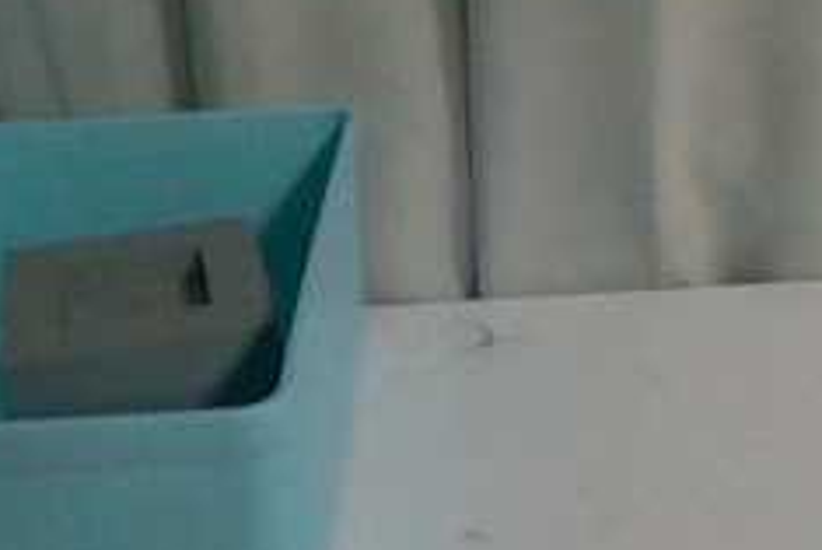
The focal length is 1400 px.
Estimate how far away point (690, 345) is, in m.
0.603
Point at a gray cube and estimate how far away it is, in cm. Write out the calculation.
Position in the image: (152, 320)
Endpoints: (0, 343), (270, 304)
Size in the image = √((270 − 0)² + (343 − 304)²) = 273 px
Real size ≈ 8.7 cm
Distance = focal length × real size / size in the image = 1400 × 8.7 / 273 = 44.6 cm
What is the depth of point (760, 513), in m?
0.505
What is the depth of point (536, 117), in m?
0.595
